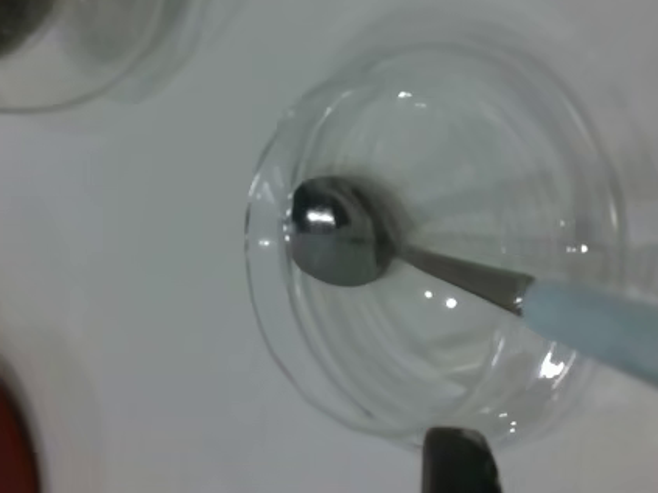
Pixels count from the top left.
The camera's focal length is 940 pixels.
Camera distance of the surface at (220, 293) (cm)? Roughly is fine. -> 27cm
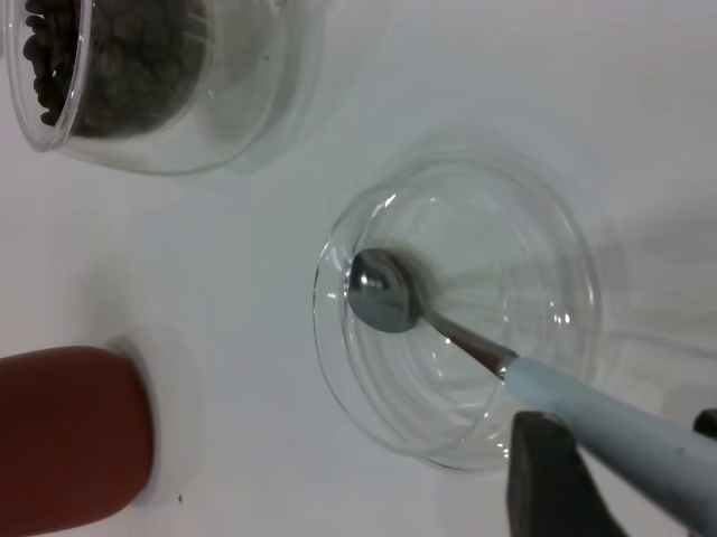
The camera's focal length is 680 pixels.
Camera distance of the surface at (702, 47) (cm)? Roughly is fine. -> 15cm
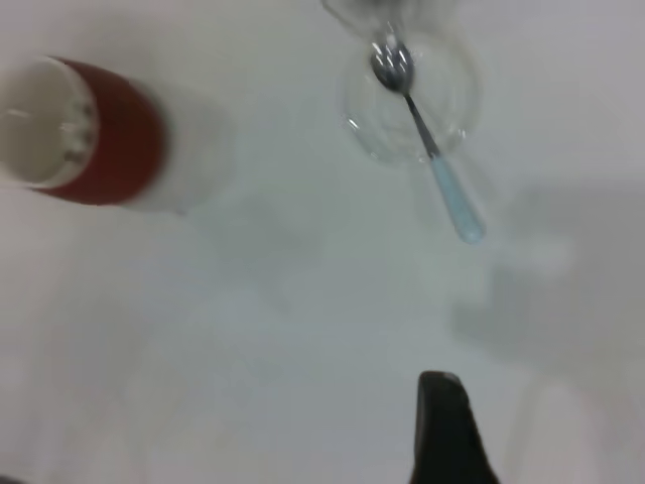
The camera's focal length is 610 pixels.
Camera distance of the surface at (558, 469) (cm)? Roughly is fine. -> 41cm
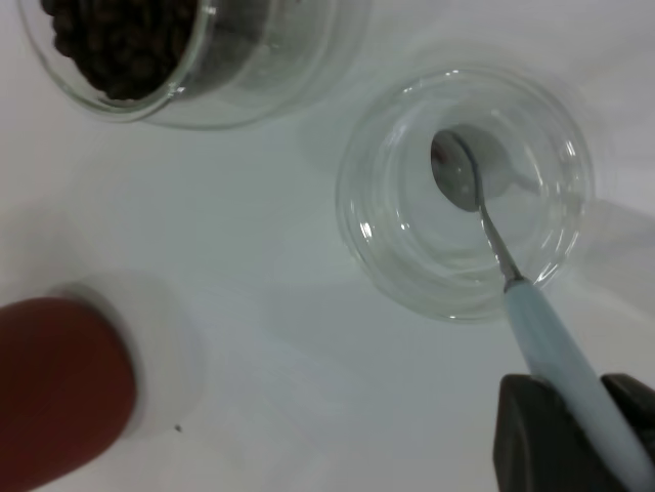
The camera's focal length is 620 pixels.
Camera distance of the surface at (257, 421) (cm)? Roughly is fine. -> 31cm
